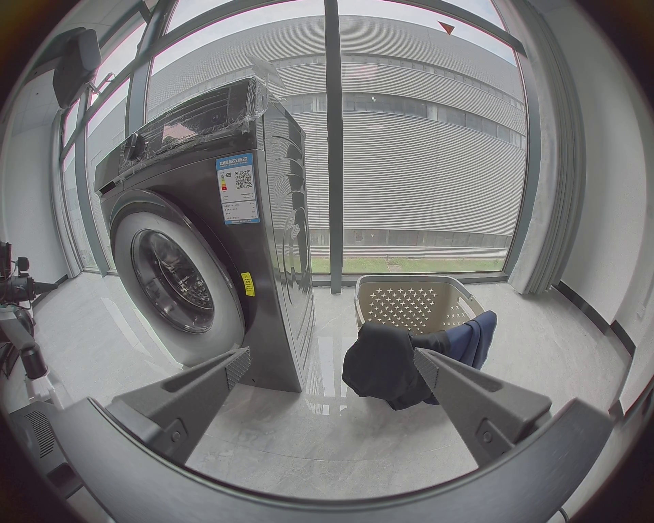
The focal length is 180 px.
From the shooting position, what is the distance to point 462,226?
1017mm

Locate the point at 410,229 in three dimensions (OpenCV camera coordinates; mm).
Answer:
(529, -200, 1054)

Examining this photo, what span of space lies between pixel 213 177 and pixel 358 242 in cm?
95.1

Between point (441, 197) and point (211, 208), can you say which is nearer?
point (211, 208)

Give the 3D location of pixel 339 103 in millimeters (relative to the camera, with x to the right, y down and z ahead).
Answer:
(55, -725, 647)

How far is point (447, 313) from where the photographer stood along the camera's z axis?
0.57 meters

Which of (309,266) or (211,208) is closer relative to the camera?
(211,208)

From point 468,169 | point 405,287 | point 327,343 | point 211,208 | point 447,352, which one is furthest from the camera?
point 468,169

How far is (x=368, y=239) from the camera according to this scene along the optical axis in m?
1.09

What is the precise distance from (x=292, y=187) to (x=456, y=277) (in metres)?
1.28

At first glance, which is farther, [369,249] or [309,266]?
[369,249]

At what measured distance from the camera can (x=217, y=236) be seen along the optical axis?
0.934 ft

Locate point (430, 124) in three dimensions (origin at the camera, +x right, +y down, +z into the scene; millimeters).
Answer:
(587, -779, 766)

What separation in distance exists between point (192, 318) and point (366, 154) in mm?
1072

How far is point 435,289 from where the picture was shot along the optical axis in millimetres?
586

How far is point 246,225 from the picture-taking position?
0.897 ft

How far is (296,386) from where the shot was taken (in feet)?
1.66

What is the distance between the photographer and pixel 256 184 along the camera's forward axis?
0.24 metres

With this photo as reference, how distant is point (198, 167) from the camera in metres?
0.23

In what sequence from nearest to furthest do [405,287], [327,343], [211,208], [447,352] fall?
[211,208], [447,352], [405,287], [327,343]

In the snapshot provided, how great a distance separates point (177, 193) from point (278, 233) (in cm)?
20.8

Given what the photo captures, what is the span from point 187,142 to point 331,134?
2.256 feet

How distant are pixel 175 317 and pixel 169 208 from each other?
1.235ft
